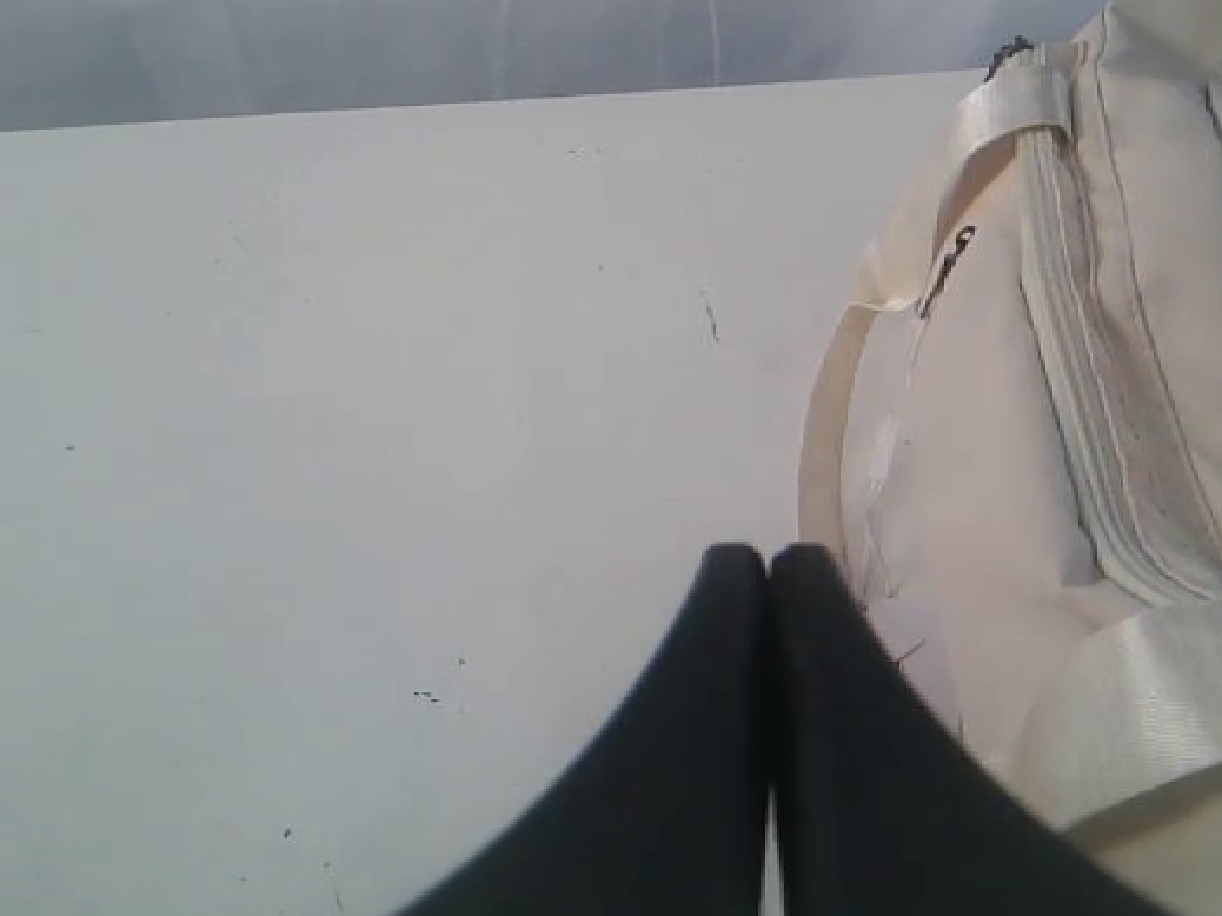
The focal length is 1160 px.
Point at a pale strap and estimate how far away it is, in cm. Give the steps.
Position in the image: (1180, 691)
Endpoints: (1159, 611), (1187, 778)
Size in pixels = sqrt((1187 - 1159)^2 + (778 - 611)^2) = 169 px
Actual size ≈ 3.8 cm
Depth = focal length * actual size / size in pixels = 1160 * 3.8 / 169 = 26.1 cm
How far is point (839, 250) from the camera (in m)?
0.61
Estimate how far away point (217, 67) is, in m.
0.75
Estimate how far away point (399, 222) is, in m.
0.62
